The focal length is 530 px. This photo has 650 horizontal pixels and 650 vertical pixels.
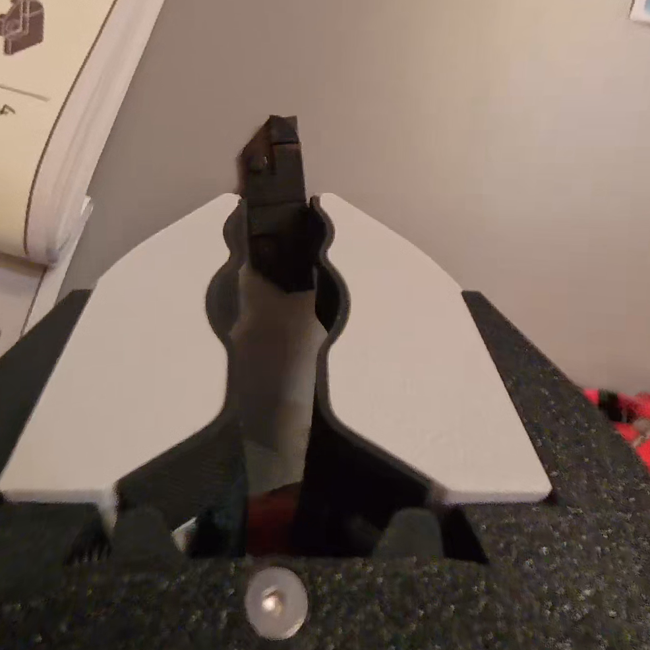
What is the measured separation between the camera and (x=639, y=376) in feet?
0.530

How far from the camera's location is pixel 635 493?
0.071 metres

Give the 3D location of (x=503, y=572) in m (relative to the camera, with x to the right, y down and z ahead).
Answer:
(0.018, 0.024, 0.063)

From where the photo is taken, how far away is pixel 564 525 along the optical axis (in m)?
0.068

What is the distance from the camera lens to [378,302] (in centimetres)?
9.4

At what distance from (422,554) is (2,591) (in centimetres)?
4.3

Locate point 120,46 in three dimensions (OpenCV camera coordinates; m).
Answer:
(-0.052, -0.072, 0.120)

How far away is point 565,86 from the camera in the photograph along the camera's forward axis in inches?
5.83

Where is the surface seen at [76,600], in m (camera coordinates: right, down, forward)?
(-0.024, 0.025, 0.054)

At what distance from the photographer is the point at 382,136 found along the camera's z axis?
143 mm

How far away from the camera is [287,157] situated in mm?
137

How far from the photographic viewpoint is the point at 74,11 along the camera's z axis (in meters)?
0.116

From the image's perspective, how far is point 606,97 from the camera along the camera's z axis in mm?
150
